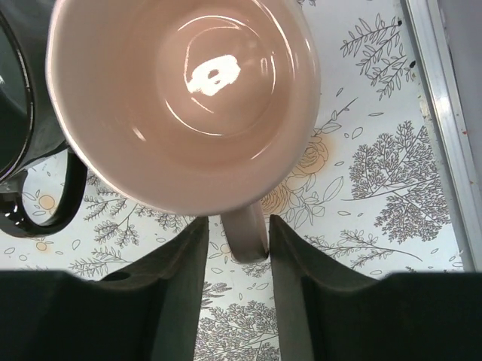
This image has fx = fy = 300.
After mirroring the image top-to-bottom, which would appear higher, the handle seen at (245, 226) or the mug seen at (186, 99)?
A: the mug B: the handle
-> B
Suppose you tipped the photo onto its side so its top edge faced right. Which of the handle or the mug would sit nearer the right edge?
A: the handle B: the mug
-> B
